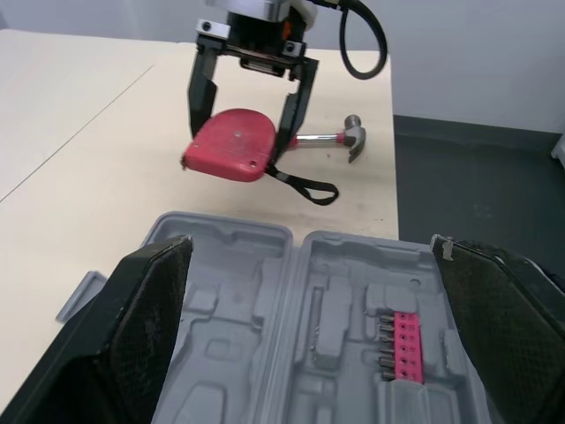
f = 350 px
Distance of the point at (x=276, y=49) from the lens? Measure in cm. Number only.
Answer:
23.3
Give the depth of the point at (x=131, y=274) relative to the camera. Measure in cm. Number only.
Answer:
7.0
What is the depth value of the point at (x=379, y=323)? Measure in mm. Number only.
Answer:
238
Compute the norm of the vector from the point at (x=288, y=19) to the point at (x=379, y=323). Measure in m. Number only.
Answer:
0.216
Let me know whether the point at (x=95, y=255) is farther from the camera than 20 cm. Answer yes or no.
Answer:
yes
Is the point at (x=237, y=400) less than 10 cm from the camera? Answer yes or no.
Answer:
no
